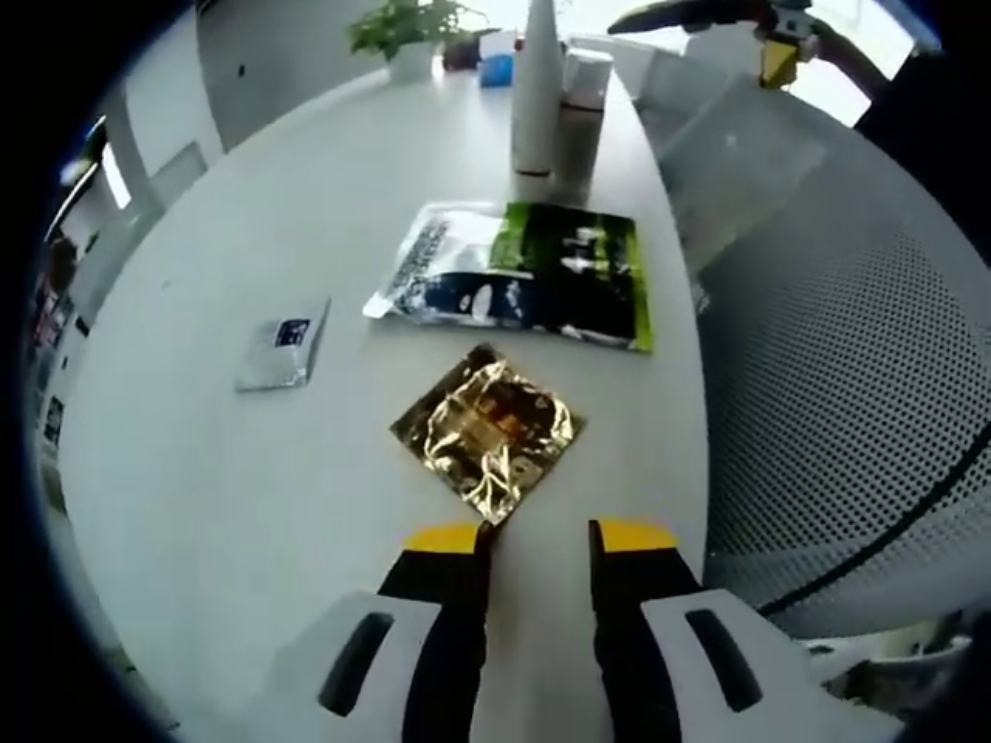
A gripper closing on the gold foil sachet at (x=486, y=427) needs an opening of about 6.3 cm.
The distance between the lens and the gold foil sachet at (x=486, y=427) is 14.2 cm.
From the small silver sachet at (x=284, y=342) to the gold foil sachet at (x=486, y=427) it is 13.8 cm.
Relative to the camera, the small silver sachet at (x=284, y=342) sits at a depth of 15.8 cm.
